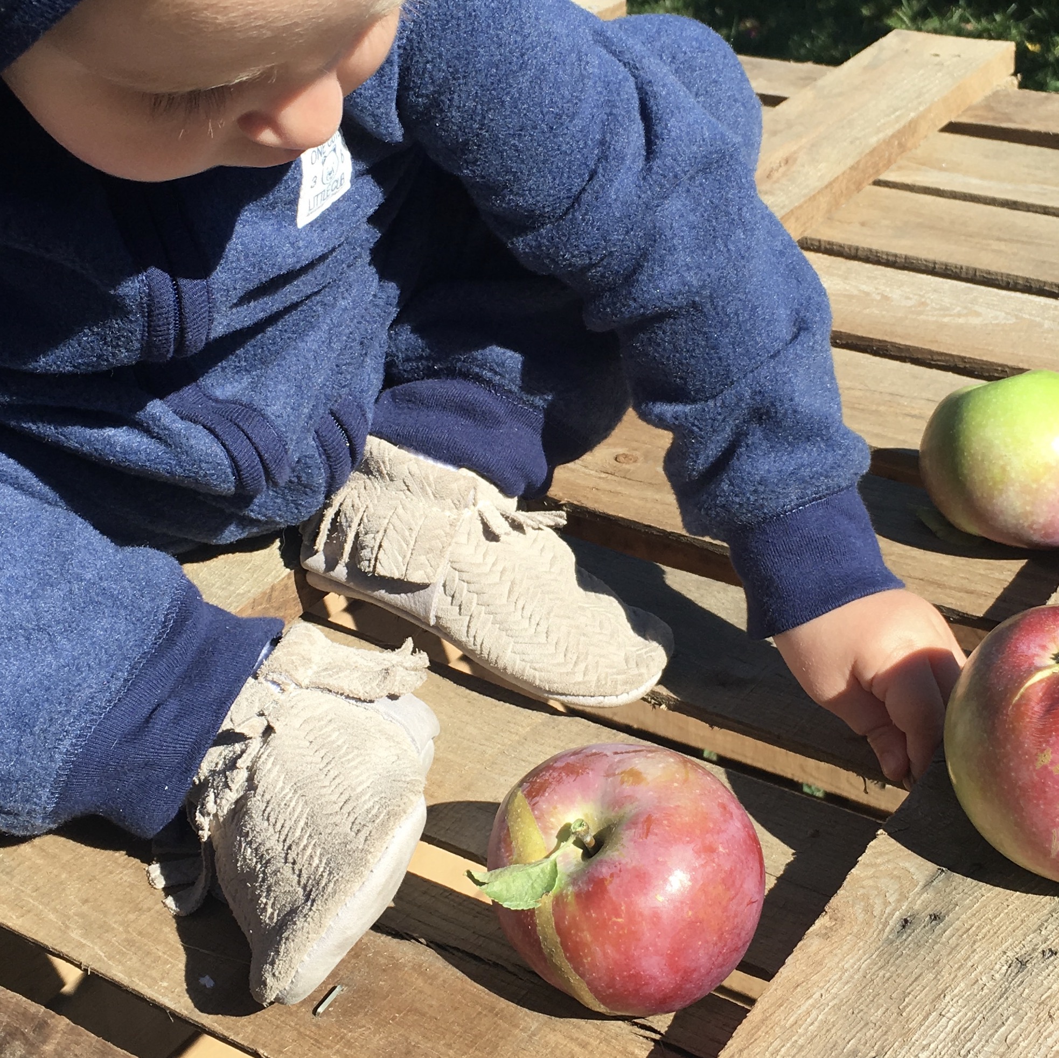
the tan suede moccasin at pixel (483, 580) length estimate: 12.7 cm
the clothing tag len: 3.3 cm
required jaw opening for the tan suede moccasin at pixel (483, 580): 5.0 cm
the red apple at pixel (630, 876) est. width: 7.8 cm
